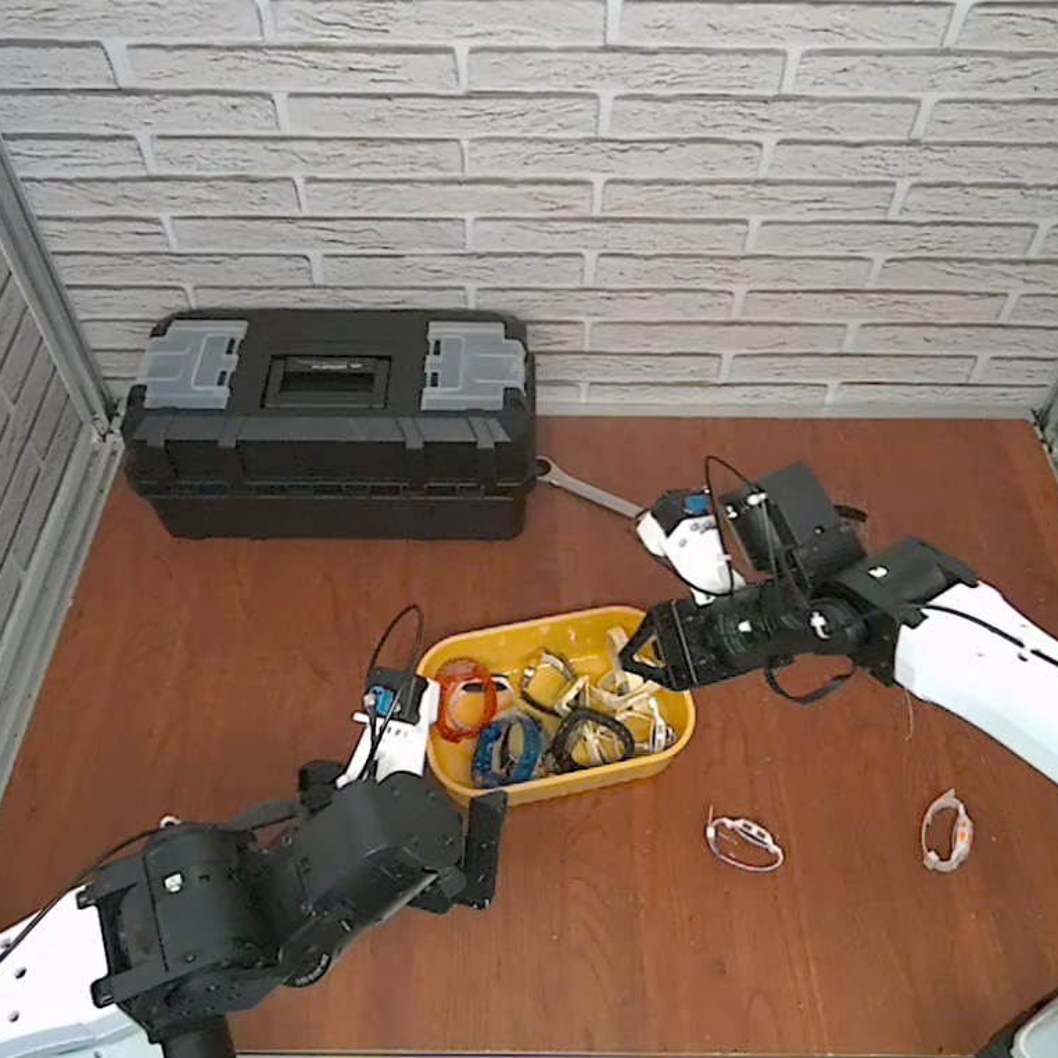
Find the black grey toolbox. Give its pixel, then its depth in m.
(350, 423), 0.978 m
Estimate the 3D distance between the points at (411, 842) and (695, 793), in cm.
48.3
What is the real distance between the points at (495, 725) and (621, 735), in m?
0.12
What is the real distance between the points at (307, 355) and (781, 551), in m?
0.57
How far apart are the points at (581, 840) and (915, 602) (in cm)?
44.1
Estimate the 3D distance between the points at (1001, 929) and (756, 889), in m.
0.21
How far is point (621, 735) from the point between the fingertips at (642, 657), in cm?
10.9
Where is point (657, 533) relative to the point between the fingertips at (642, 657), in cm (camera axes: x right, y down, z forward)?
0.6, -10.4, -5.1
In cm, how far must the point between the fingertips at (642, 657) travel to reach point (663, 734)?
12.4
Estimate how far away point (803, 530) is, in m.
0.65
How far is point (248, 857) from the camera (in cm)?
53.3
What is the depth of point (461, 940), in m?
0.85
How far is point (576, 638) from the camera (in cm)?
98.3
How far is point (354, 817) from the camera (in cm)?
49.9
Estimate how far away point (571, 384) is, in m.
1.25
